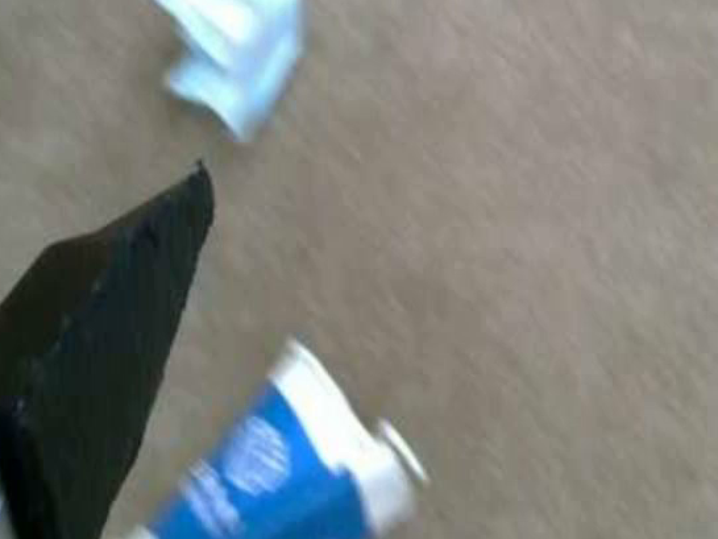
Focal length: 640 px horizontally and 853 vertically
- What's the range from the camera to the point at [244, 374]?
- Approx. 37.4 centimeters
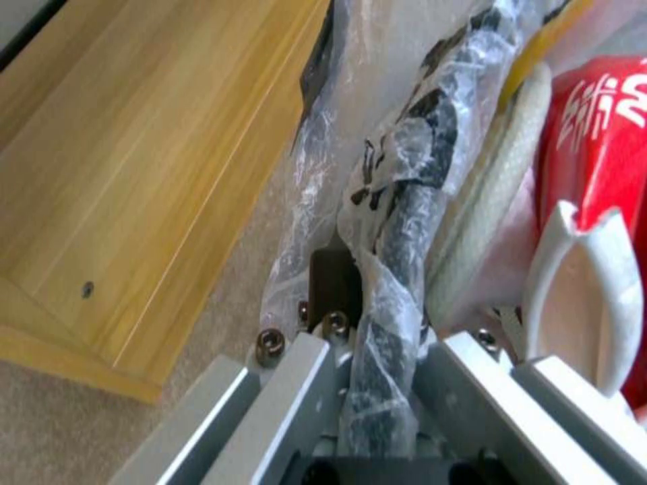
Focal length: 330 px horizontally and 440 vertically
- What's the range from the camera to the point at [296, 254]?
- Approx. 15.3 centimeters
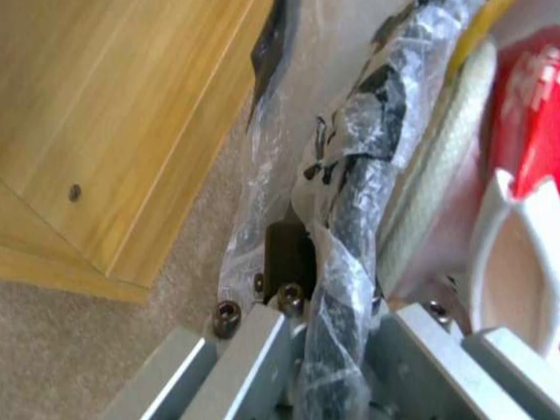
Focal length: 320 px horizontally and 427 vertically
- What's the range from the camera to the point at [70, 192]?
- Approx. 30.8 centimeters
